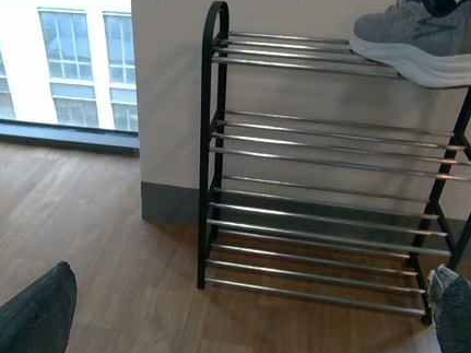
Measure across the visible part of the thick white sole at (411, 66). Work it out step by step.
True span ≈ 3.9 cm
Opposite edges: (410, 78), (415, 47)
Apparent span = √((415 − 410)² + (78 − 47)²) = 31 px
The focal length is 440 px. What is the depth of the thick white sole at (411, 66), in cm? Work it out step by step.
Distance = focal length × true span ÷ apparent span = 440 × 3.9 ÷ 31 = 55.4 cm
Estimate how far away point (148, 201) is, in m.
1.12
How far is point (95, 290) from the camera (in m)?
0.92
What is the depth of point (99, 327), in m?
0.84
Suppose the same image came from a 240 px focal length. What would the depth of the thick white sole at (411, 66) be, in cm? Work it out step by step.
Distance = focal length × true span ÷ apparent span = 240 × 3.9 ÷ 31 = 30.2 cm
